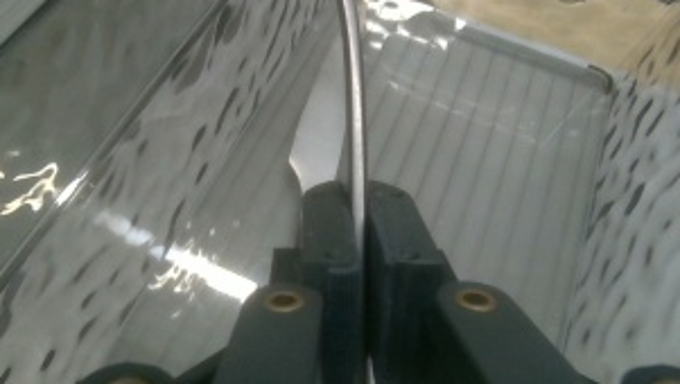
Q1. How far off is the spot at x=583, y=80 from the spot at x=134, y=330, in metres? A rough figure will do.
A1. About 0.23 m.

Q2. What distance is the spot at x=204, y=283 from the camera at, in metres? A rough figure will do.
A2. About 0.18 m.

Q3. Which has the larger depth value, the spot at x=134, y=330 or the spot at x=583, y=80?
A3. The spot at x=583, y=80.

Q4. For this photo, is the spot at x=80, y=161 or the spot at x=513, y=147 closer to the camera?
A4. The spot at x=80, y=161.

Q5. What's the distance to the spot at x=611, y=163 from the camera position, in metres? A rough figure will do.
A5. About 0.22 m.

